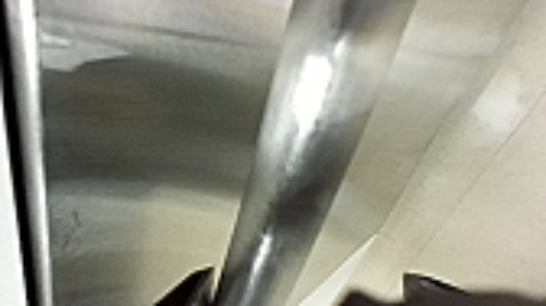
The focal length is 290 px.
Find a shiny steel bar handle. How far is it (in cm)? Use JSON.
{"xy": [342, 30], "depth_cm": 7.3}
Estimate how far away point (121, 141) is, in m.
0.144
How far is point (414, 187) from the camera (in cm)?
78.7
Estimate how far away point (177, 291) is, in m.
0.087
